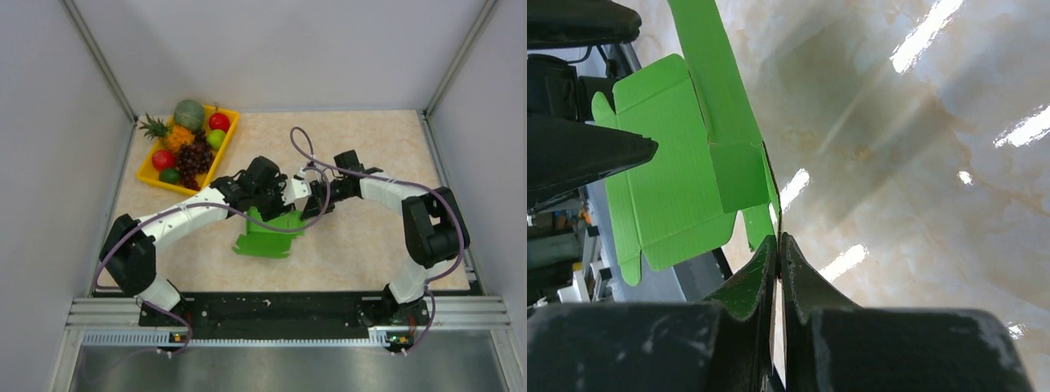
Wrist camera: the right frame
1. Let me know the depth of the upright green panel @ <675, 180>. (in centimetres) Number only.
22.1
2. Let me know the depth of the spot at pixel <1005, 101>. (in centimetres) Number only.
13.8
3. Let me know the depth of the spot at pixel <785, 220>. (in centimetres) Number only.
26.2
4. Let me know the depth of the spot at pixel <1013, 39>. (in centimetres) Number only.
13.2
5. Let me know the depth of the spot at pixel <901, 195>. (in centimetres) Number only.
18.1
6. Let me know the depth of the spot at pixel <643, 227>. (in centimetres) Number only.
22.0
